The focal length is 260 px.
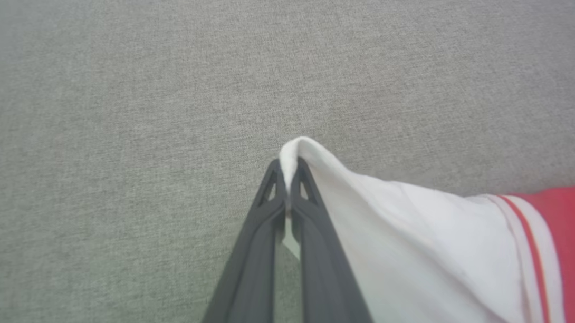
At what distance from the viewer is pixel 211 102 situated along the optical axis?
0.543ft

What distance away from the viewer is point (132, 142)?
157 mm

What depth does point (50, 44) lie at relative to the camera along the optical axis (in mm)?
198

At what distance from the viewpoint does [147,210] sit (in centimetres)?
14.2

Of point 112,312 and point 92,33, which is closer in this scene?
point 112,312

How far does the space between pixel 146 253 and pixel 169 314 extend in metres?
0.031

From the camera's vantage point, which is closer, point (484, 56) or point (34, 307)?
point (34, 307)

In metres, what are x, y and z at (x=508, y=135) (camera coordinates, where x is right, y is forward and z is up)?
(0.137, 0.150, 0.016)

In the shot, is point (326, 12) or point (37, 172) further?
point (326, 12)

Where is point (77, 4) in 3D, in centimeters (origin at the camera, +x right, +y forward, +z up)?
(-19.0, 22.2, 14.2)

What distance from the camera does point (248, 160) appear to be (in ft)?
0.490

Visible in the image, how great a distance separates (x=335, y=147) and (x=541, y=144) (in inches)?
5.11

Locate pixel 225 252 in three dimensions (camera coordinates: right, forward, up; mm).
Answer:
(-31, 133, -45)

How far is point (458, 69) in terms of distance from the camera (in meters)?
0.170

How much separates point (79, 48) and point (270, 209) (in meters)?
0.218

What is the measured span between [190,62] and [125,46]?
0.057m

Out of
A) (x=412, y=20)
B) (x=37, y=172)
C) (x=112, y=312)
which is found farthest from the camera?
(x=412, y=20)

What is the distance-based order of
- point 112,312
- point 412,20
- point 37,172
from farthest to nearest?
point 412,20 > point 37,172 > point 112,312

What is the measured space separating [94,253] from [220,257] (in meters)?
0.065

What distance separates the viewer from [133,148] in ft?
0.510

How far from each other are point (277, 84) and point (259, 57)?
0.089 ft

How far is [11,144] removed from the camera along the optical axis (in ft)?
0.529

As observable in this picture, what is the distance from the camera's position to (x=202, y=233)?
136mm
